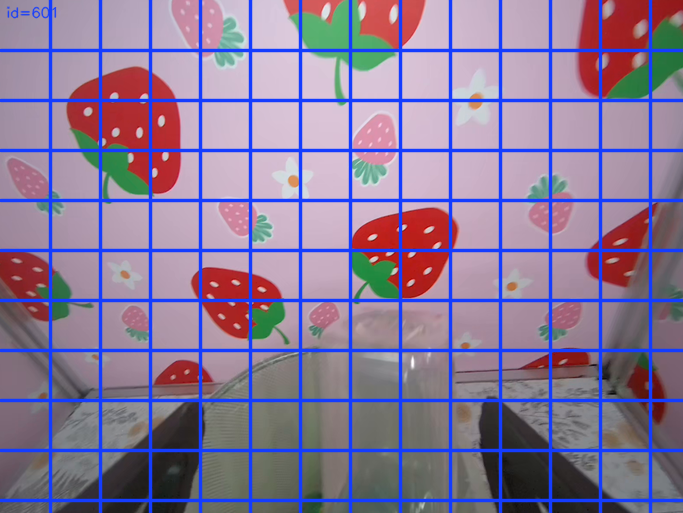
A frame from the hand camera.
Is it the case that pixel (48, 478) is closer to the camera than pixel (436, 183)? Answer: nope
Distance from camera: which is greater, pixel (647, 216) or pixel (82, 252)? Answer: pixel (82, 252)
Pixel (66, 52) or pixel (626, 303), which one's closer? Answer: pixel (66, 52)
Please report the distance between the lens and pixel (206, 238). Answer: 523 millimeters
